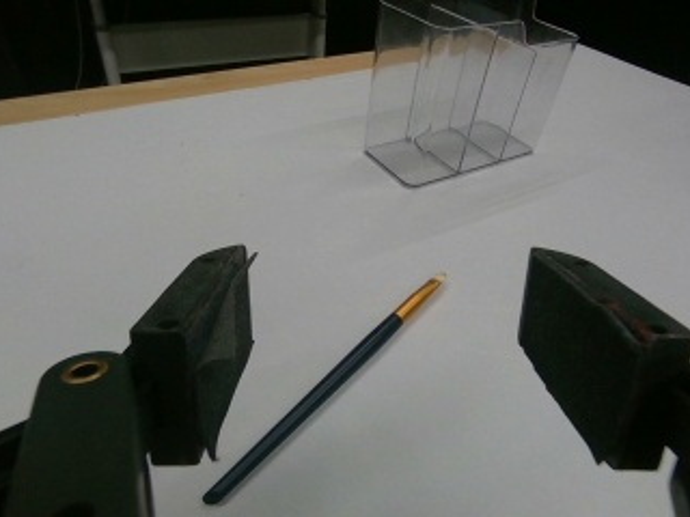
1. Of the paintbrush at pixel (326,388) and the organizer at pixel (466,91), which has the smaller depth?
That's the paintbrush.
2. From the camera, how far is the surface at (296,201)? Roughly is fine.
Estimated at 12 inches.
3. Is the surface at (531,287) in front of the surface at (251,438), as seen from the camera? (Y/N)
Y.
4. Please compute the straight-line distance between the organizer at pixel (466,91) and the paintbrush at pixel (326,388). Roughly is fine.
It comes to 8 inches.
5. Depth estimate for the surface at (333,179), please. Roughly is fine.
Its depth is about 12 inches.
6. Tell me the distance from the camera to the surface at (80,138). Roughly is fine.
About 13 inches from the camera.
7. What is the depth value of the surface at (624,347)? Roughly is fine.
Its depth is about 3 inches.
